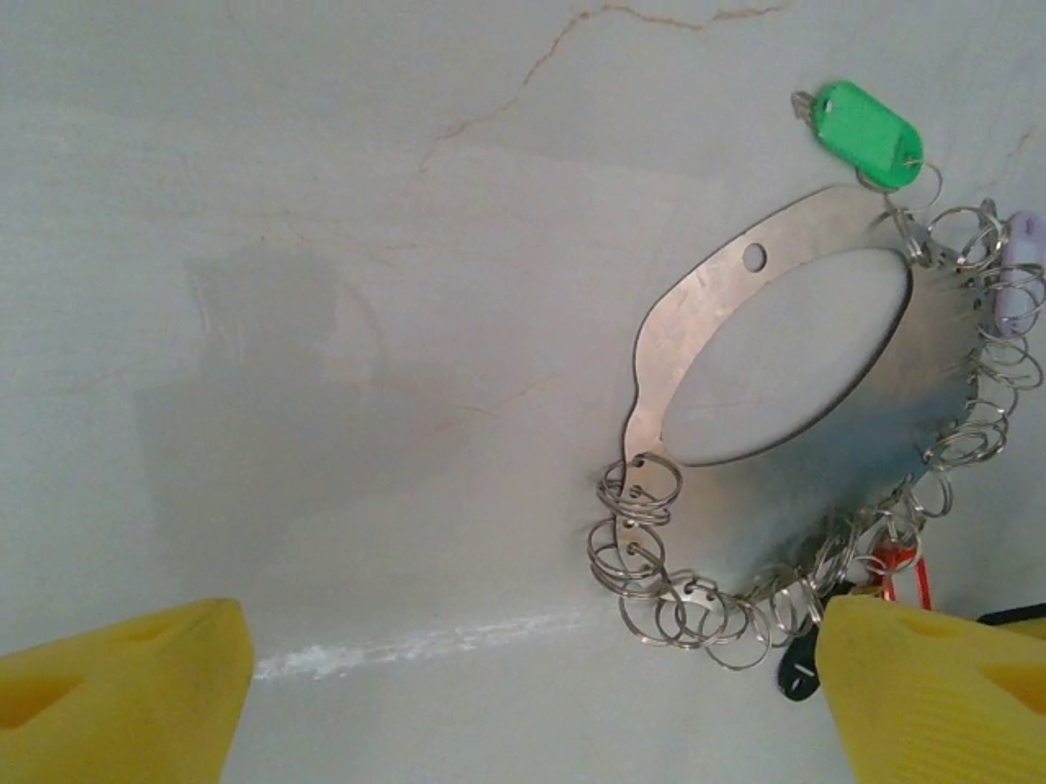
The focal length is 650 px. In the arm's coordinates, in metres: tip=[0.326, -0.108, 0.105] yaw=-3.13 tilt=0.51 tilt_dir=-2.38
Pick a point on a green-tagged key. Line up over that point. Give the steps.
Green-tagged key: pixel (852, 123)
Where the gripper would land: (412, 491)
Gap right in the picture ≈ 0.144 m
Gap up in the picture ≈ 0.106 m
Picture right, in the arm's axes = (cos(yaw), sin(yaw)) = (cos(-3.13), sin(-3.13)) = (-1.000, -0.012)
Picture up, in the arm's axes = (-sin(yaw), cos(yaw)) = (0.012, -1.000)
Move = gap right × picture right + gap up × picture up = 0.144 × (-1.000, -0.012) + 0.106 × (0.012, -1.000) = (-0.143, -0.108) m
Goal = tip + move = (0.326, -0.108) + (-0.143, -0.108) = (0.183, -0.216) m
Length of the move = √((-0.143)² + (-0.108)²) = 0.179 m
Already lined up (within 0.02 m)? 0.179 ≥ 0.02, so no
